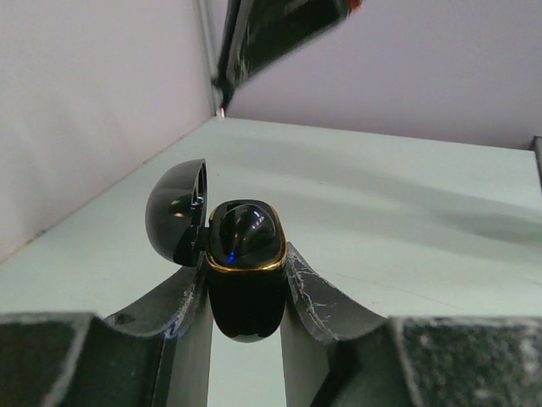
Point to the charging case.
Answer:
[246,297]

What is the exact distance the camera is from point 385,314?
0.41m

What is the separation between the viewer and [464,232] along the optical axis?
0.52 meters

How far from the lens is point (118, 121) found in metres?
0.71

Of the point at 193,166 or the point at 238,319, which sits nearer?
the point at 238,319

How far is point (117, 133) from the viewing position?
27.89 inches

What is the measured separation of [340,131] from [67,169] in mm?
559

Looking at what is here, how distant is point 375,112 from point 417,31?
17.8 cm

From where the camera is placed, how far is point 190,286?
3.69 inches

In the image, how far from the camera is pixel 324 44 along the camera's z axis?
31.26 inches

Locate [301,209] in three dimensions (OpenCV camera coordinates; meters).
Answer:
(0.049, 0.010, 0.586)

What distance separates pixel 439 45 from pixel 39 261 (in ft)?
2.60

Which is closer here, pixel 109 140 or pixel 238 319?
pixel 238 319

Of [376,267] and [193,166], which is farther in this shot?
[376,267]

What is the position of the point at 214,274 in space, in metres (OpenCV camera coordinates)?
(-0.015, 0.019, 0.098)

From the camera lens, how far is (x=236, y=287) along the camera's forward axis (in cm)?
10.0

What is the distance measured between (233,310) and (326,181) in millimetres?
582

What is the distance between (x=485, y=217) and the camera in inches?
21.30
